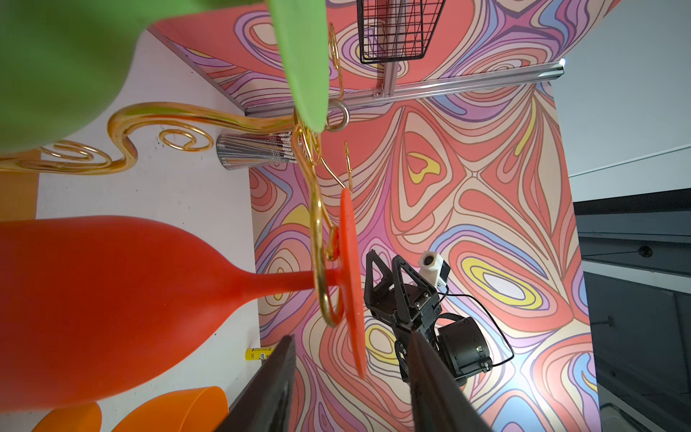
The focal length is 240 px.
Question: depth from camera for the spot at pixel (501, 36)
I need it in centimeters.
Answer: Roughly 59.0 centimeters

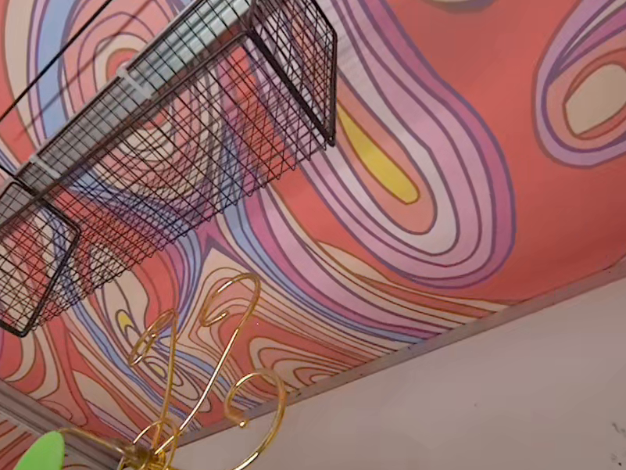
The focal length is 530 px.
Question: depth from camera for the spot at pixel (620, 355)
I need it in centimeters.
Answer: Roughly 51.3 centimeters

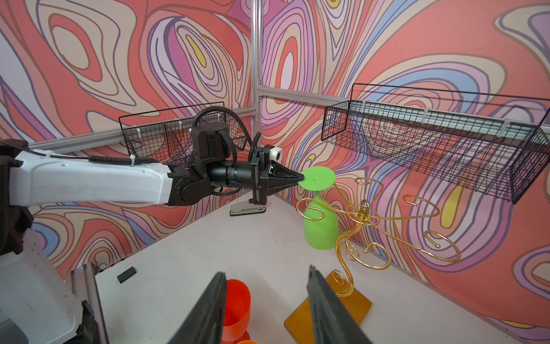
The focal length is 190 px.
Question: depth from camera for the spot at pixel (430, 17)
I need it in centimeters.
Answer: Roughly 45.6 centimeters

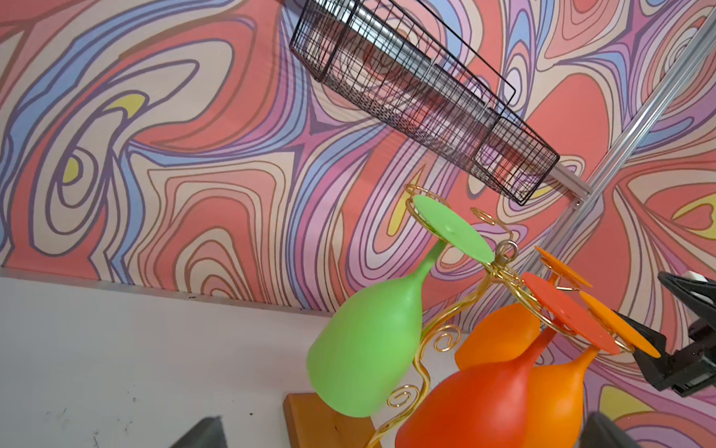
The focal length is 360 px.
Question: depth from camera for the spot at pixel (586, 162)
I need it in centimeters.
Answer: Roughly 80.9 centimeters

